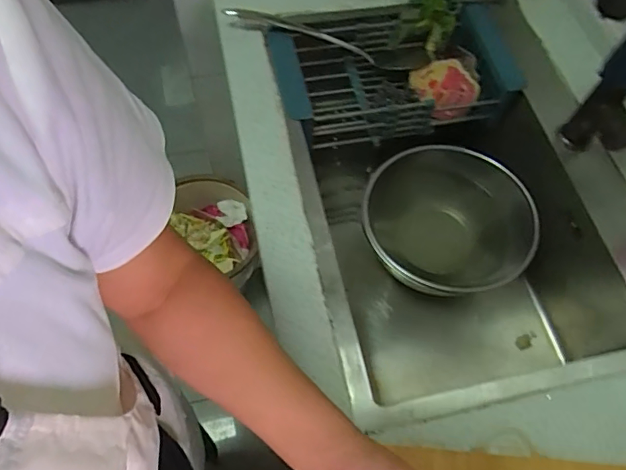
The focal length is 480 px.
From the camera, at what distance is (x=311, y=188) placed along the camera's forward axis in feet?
2.091

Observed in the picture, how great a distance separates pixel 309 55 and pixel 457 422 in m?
0.611

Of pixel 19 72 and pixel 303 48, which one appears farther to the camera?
pixel 303 48

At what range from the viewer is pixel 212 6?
2.640 feet

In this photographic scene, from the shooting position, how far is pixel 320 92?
2.724ft

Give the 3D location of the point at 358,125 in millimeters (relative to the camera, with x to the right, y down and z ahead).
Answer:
(72, -173, 765)

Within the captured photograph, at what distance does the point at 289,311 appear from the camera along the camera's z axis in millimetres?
554

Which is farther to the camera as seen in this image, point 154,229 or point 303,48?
point 303,48

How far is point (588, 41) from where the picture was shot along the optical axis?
844 millimetres

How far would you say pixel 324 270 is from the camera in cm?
59.0

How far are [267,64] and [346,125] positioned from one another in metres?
0.154

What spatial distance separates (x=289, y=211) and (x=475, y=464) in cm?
35.4

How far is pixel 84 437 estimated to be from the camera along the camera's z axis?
0.723 feet

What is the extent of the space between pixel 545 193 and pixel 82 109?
69.0 centimetres

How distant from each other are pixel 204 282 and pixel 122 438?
0.479ft

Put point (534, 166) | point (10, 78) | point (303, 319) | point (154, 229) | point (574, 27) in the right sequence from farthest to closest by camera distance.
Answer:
1. point (574, 27)
2. point (534, 166)
3. point (303, 319)
4. point (154, 229)
5. point (10, 78)

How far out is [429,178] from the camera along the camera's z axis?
0.816 meters

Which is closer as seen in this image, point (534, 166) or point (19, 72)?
point (19, 72)

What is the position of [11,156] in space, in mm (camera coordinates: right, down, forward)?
(-113, -29, 180)

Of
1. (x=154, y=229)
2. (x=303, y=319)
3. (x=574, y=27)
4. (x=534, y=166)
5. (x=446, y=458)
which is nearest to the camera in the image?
(x=154, y=229)

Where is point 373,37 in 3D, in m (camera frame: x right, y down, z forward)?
(0.105, -0.343, 0.838)

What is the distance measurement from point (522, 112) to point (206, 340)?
61.4 cm

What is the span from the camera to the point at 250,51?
0.741 meters
